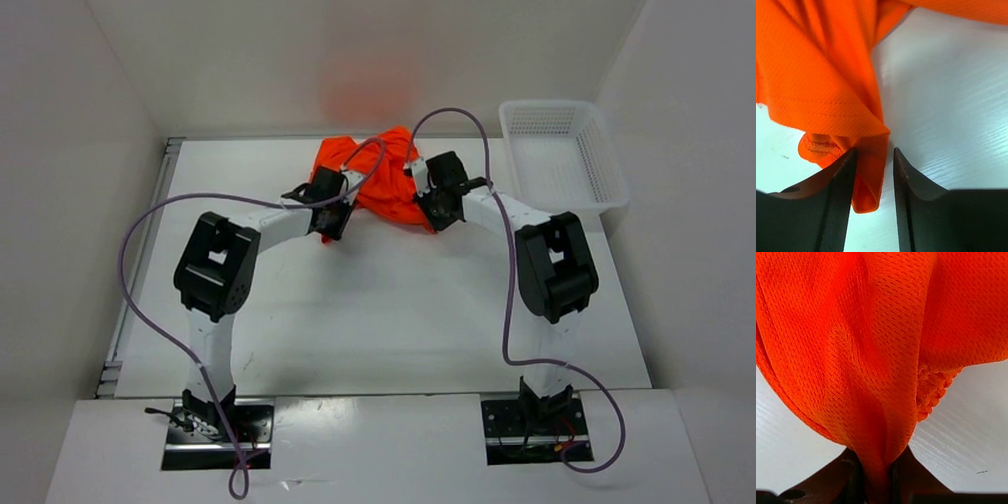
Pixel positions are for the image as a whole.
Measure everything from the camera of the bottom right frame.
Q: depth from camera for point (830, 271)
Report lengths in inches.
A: 4.5 in
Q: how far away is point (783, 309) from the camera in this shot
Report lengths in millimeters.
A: 115 mm
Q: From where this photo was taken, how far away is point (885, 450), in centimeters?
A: 10.8 cm
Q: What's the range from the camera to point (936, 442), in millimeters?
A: 192 mm
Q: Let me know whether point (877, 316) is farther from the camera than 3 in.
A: yes
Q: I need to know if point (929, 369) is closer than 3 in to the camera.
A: no
